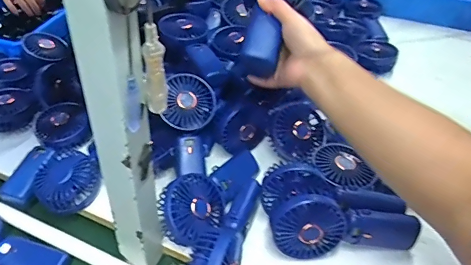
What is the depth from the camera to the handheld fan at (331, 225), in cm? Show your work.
Opposite edges: (270, 226), (421, 226)
True span across the view ~ 18.5 cm
Span in the image = 421 - 270 = 151 px
Focal length ~ 410 px
Distance = focal length * true span / span in the image = 410 * 18.5 / 151 = 50.2 cm
